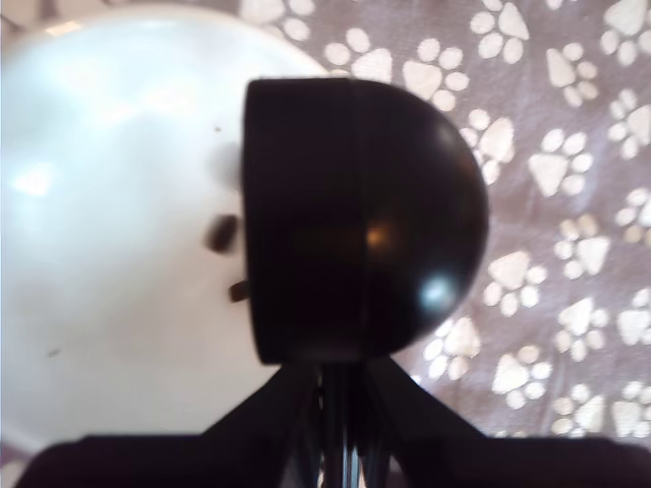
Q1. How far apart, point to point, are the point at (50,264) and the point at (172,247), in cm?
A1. 3.8

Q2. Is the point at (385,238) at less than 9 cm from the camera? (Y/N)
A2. Y

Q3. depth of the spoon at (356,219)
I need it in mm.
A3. 60

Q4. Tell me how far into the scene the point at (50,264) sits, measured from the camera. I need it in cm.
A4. 13.6

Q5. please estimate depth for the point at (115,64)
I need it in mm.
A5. 115

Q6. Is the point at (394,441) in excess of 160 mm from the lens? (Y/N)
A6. N

